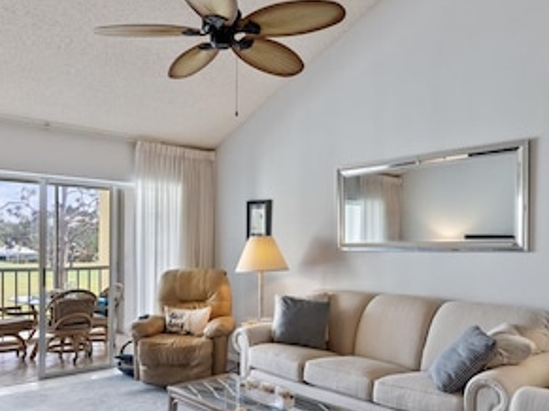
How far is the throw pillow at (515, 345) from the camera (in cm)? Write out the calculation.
Edge pixels: (493, 348), (537, 348)
Real size ≈ 23.8 cm
Size in pixels = 537 - 493 = 44 px
Focal length ≈ 540 px
Depth = focal length · real size / size in pixels = 540 · 23.8 / 44 = 292.1 cm
